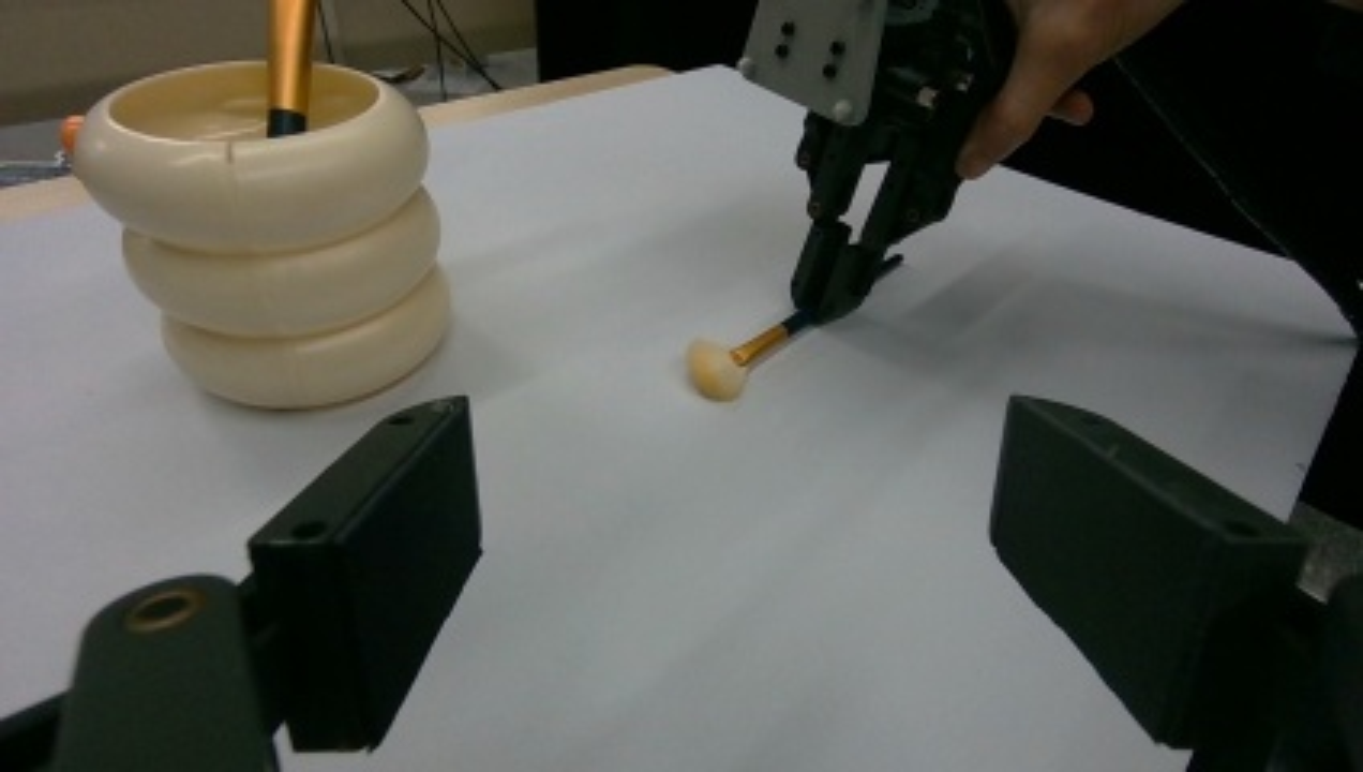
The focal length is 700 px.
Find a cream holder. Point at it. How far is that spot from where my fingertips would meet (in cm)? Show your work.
Where the fingertips would meet: at (741, 432), depth ~ 11.4 cm
Cream holder: at (281, 229), depth ~ 20.8 cm
Ahead = object depth - fingertip depth = 20.8 - 11.4 = 9.4 cm
Right of the fingertips ~ -12.9 cm
Down from the fingertips ~ -5.4 cm
Straight-line distance = sqrt(ahead**2 + right**2 + down**2) = sqrt(9.4**2 + (-12.9)**2 + (-5.4)**2) = 16.9 cm
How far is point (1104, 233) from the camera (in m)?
0.437
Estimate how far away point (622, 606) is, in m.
0.208
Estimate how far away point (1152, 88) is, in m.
0.275
